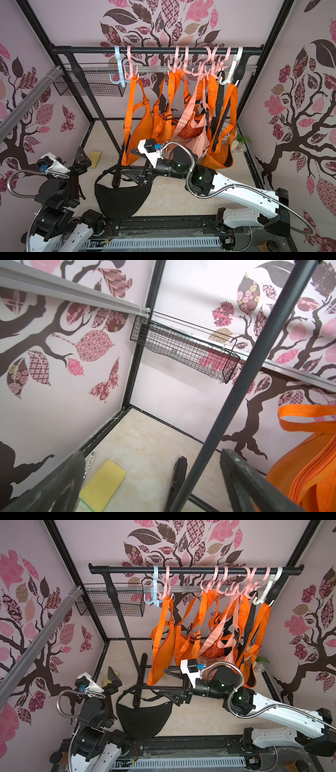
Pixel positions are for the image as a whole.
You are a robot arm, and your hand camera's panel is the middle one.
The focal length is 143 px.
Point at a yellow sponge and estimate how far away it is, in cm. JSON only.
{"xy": [102, 484], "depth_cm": 38.9}
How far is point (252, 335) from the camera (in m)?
0.541
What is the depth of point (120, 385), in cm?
67.0
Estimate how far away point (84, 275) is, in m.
0.296
